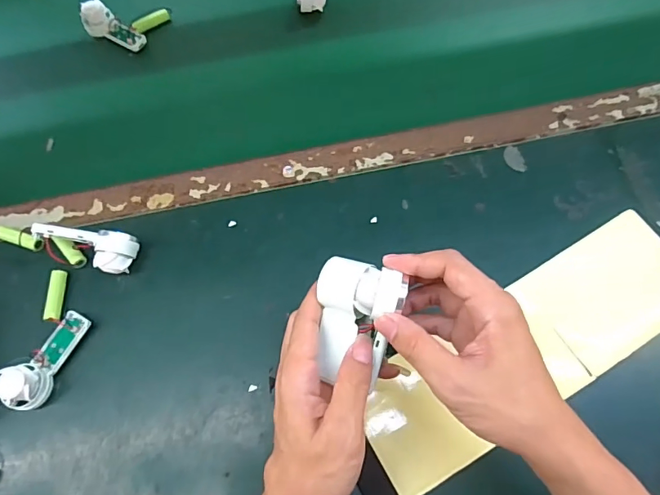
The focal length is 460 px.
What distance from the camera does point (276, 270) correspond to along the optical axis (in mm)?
465

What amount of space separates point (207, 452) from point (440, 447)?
7.94 inches

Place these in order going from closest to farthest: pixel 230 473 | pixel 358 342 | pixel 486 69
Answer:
pixel 358 342
pixel 230 473
pixel 486 69

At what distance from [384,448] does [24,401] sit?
325mm

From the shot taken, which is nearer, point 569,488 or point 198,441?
point 569,488

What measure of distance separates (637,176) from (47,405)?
63.2 centimetres

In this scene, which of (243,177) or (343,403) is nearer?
(343,403)

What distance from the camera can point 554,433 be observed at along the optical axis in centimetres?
26.2

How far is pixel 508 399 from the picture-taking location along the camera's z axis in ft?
0.88

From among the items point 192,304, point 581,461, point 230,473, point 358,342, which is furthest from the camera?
point 192,304

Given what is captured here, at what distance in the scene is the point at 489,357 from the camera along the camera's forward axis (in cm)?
27.5

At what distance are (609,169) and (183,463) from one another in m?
0.51

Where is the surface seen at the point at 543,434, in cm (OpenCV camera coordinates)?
(12.2, 10.7, 26.1)

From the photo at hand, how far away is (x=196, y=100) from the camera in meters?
0.60

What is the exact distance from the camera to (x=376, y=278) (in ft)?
1.03

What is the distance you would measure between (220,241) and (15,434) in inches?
10.09

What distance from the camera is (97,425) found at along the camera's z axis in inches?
16.55

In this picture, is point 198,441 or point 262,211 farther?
point 262,211

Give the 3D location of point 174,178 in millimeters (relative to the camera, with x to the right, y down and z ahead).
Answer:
(-174, -77, 513)

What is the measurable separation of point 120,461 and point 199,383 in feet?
0.30

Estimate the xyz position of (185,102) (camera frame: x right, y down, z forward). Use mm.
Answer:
(-189, -189, 599)

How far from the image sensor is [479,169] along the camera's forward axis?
1.626ft

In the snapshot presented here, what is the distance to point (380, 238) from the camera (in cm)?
47.1
